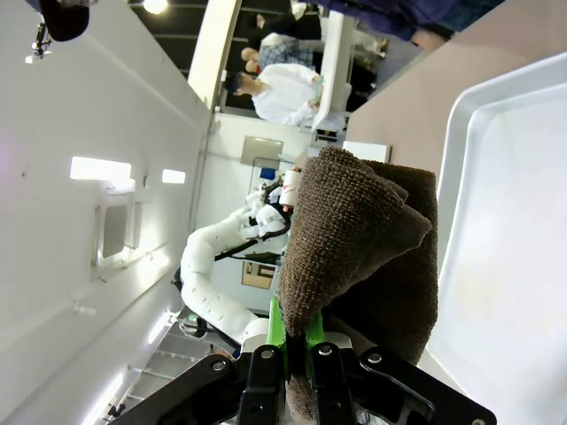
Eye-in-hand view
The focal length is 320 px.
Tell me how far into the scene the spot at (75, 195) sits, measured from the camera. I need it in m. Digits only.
2.22
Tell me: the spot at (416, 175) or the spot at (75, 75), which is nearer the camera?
spot at (416, 175)
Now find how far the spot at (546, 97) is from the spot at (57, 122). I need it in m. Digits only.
2.49
